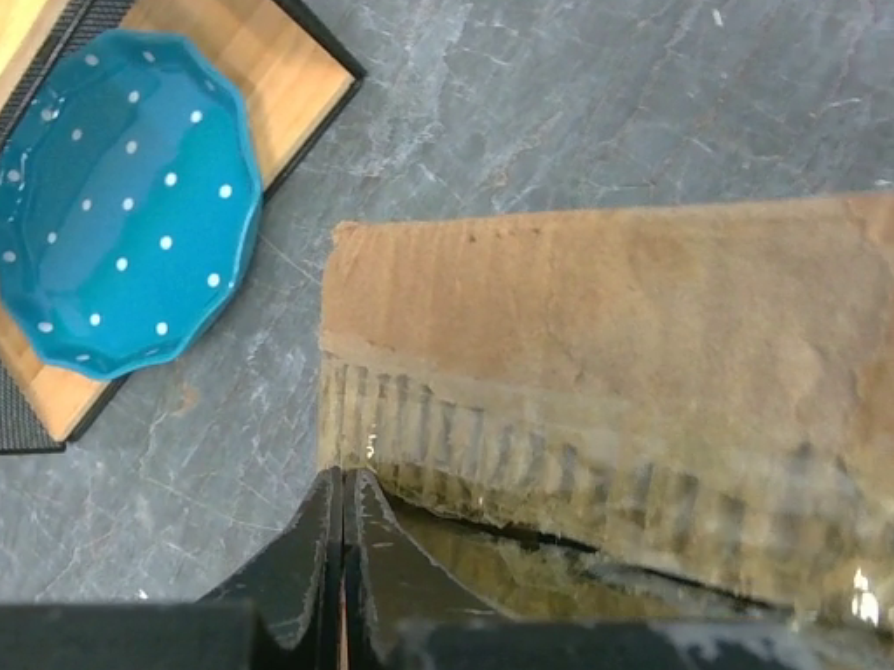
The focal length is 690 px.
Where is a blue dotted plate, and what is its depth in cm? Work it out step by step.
Position in the image: (124, 205)
Endpoints: (90, 376), (159, 33)
Span in the image = sqrt((159 - 90)^2 + (376 - 33)^2) = 350 px
Real span: about 19.4 cm
Depth = focal length * real span / span in the image = 690 * 19.4 / 350 = 38.2 cm
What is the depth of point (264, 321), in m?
0.390
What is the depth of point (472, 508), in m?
0.135
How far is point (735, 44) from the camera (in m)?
0.293
